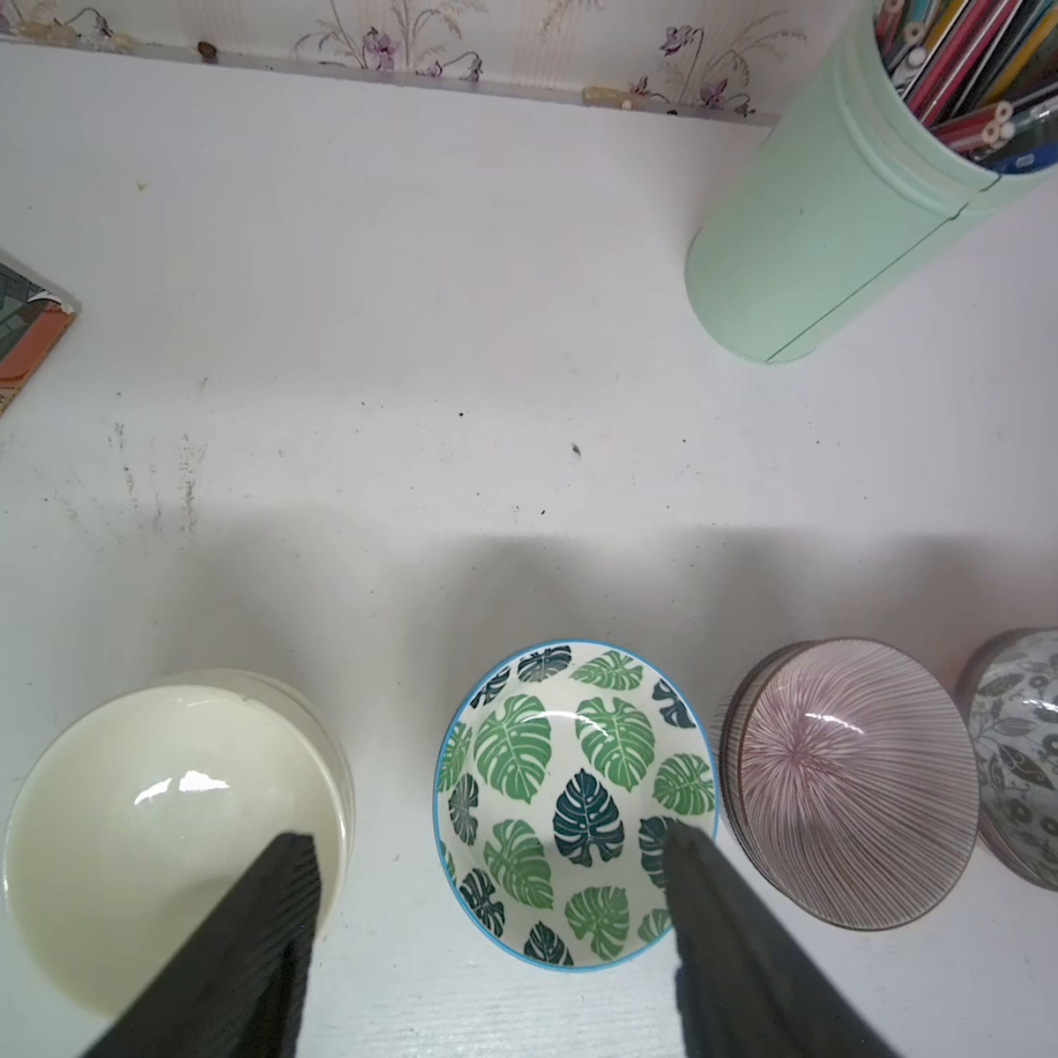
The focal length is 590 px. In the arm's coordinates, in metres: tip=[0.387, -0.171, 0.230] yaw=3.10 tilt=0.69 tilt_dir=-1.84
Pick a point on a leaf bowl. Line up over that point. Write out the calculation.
Leaf bowl: at (575, 778)
Going straight down, the gripper lands at: (416, 716)
Error right in the picture ≈ 0.076 m
Error up in the picture ≈ -0.027 m
Picture right, in the arm's axes = (cos(yaw), sin(yaw)) = (cos(3.10), sin(3.10)) = (-0.999, 0.042)
Picture up, in the arm's axes = (-sin(yaw), cos(yaw)) = (-0.042, -0.999)
Move = error right * picture right + error up * picture up = 0.076 * (-0.999, 0.042) + (-0.027) * (-0.042, -0.999) = (-0.075, 0.030) m
New position = tip + move = (0.387, -0.171) + (-0.075, 0.030) = (0.312, -0.141) m
Length of the move = sqrt((-0.075)^2 + 0.030^2) = 0.081 m
Lined up before moving (within 0.02 m)? 0.081 >= 0.02, so no
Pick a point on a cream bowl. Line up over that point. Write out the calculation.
Cream bowl: at (172, 823)
Going straight down, the gripper lands at: (416, 716)
Error right in the picture ≈ -0.101 m
Error up in the picture ≈ -0.034 m
Picture right, in the arm's axes = (cos(yaw), sin(yaw)) = (cos(3.10), sin(3.10)) = (-0.999, 0.042)
Picture up, in the arm's axes = (-sin(yaw), cos(yaw)) = (-0.042, -0.999)
Move = error right * picture right + error up * picture up = -0.101 * (-0.999, 0.042) + (-0.034) * (-0.042, -0.999) = (0.102, 0.030) m
New position = tip + move = (0.387, -0.171) + (0.102, 0.030) = (0.489, -0.141) m
Length of the move = sqrt(0.102^2 + 0.030^2) = 0.106 m
Lined up before moving (within 0.02 m)? 0.106 >= 0.02, so no
